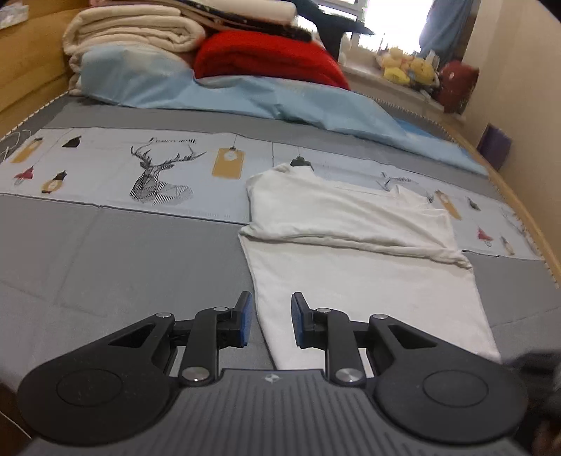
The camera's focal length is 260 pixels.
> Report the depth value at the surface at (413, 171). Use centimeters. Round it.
The surface at (413, 171) sits about 74 cm away.
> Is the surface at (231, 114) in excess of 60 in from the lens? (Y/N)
N.
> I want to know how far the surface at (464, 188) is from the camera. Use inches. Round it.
About 30 in from the camera.
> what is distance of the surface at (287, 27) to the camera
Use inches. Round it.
I'd say 29 in.
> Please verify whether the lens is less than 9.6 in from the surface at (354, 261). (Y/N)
N.
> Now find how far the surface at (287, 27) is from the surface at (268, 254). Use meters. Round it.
Estimated: 0.86 m.
